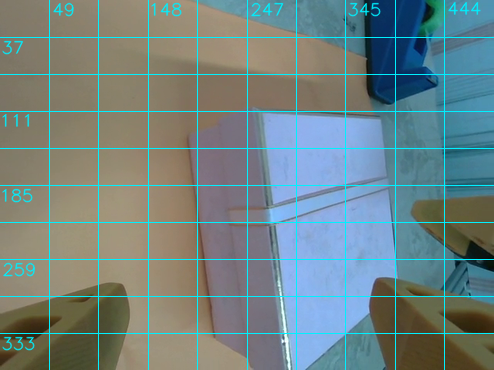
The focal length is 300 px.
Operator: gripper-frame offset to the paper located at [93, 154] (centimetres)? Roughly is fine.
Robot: Left by 8 cm / up by 1 cm / forward by 8 cm.
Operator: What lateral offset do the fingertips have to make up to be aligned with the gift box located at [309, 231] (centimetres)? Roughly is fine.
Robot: Right by 4 cm.
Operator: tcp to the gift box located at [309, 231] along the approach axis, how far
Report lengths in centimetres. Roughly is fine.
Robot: 8 cm.
